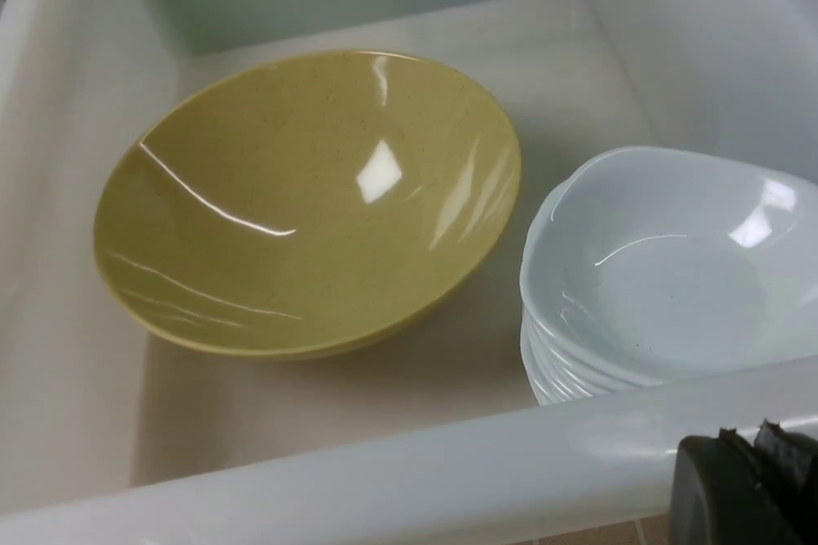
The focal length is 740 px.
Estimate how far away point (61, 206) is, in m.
0.38
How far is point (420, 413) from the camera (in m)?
0.39
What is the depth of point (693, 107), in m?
0.45
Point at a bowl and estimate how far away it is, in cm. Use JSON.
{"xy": [310, 199], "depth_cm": 46.6}
